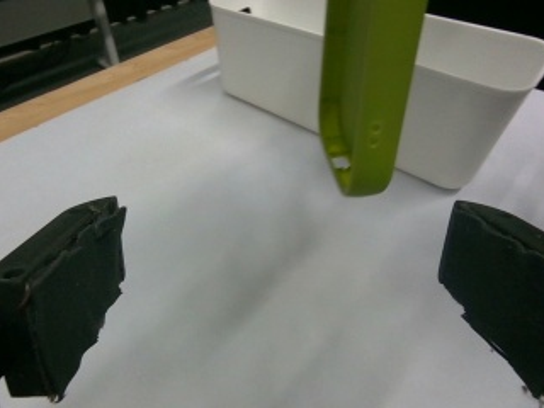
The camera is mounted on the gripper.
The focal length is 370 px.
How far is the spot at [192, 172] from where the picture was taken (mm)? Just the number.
314

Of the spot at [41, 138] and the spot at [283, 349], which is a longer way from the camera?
spot at [41, 138]

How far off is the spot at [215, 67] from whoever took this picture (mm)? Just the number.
449

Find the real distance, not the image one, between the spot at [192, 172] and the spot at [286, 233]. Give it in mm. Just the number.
102

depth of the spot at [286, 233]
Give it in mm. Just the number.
271

